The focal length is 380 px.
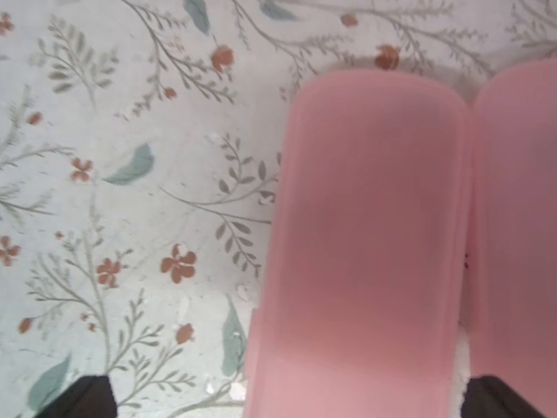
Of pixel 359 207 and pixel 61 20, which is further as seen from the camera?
pixel 61 20

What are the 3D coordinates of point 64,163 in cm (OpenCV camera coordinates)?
(-10.8, -2.2, 19.5)

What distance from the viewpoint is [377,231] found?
0.532 ft

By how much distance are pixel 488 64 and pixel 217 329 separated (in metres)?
0.161

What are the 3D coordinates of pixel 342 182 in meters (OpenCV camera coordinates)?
(0.028, -0.011, 0.166)

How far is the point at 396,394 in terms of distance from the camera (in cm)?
15.7

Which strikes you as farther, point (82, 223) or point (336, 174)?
point (82, 223)

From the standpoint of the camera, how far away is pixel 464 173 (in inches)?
6.15

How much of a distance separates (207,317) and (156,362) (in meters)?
0.031

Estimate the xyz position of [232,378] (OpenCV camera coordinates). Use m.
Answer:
(-0.020, 0.069, 0.173)

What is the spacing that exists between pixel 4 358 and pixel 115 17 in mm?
168

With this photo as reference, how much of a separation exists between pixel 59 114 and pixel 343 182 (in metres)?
0.149

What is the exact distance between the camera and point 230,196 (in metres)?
0.177

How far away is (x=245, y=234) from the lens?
17.4cm

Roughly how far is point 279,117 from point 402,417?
0.128 metres

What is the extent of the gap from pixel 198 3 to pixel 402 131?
116 mm

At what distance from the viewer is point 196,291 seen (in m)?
0.178

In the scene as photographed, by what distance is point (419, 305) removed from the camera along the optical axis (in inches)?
6.19

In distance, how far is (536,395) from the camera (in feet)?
0.479

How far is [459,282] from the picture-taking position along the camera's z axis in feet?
0.506

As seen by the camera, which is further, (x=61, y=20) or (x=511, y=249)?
(x=61, y=20)
